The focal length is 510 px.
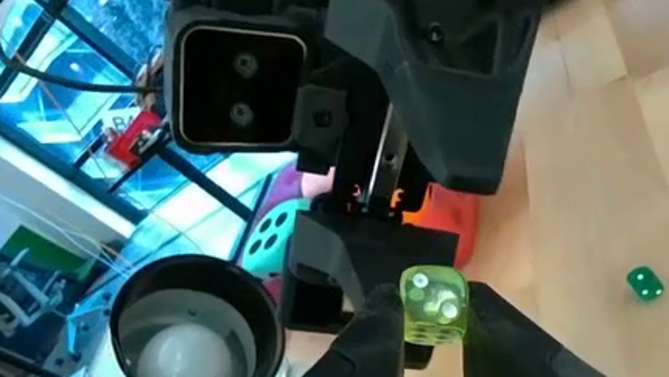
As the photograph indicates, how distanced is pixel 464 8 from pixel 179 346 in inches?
11.37

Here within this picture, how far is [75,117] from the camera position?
12.222 feet

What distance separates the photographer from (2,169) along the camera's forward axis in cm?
374.2

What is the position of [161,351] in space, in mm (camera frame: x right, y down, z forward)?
(-112, 106, 329)

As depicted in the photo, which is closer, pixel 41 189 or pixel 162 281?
pixel 162 281

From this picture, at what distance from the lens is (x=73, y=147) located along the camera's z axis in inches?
150.92

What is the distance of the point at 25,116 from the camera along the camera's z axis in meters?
3.706

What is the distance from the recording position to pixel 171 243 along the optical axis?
12.263 ft

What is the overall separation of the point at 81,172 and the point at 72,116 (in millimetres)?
444

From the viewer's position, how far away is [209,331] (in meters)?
0.362

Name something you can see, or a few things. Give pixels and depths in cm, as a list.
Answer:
- small green die [646, 284]: 27.6 cm
- small yellow-green die [433, 306]: 9.7 cm

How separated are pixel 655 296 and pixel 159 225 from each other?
13.653 ft

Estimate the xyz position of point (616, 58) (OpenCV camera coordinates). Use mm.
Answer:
(251, -116, 435)

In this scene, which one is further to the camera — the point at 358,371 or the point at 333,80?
the point at 333,80

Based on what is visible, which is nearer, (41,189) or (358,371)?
(358,371)

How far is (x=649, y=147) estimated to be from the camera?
346mm

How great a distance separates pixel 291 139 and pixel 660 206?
0.260m

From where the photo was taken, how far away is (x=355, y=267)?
15.8 centimetres
